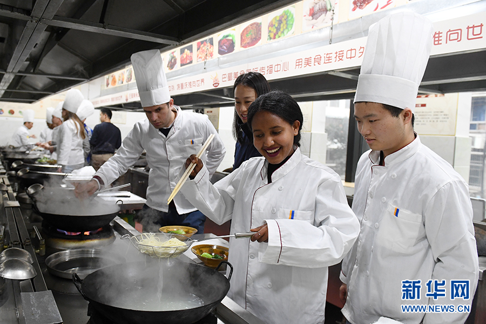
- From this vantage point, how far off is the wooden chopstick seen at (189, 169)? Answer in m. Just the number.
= 1.937
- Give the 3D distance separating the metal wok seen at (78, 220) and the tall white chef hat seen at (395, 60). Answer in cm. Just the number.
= 145.9
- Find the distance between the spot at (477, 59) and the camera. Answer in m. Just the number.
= 2.394
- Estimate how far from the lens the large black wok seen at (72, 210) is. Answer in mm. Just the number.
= 2385
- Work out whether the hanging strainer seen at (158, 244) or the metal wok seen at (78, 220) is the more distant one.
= metal wok
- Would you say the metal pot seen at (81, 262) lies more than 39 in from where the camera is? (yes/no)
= Yes.
